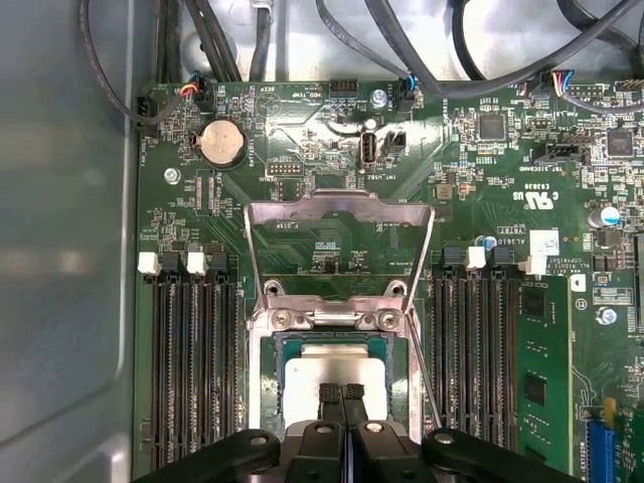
Q1. Depth-wise, which is further back, the cover at [337, 208] or pixel [605, 372]?
A1. Pixel [605, 372]

Q2. From the camera, how far is the cpu at [307, 386]?
A2. 163mm

Q3. Any idea how far the cpu at [307, 386] is from the cover at [337, 208]?
A3. 79mm

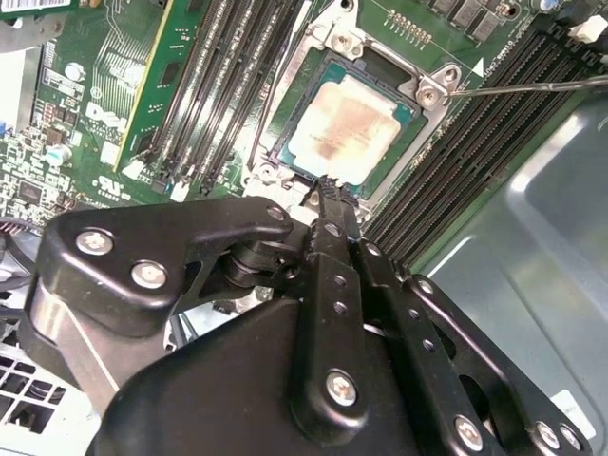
Q4. From the camera, how far is the socket at [283, 157]?
A4. 187mm

Q5. Any idea how far the socket at [283, 157] is from the chip at [351, 128]?
A5. 36mm

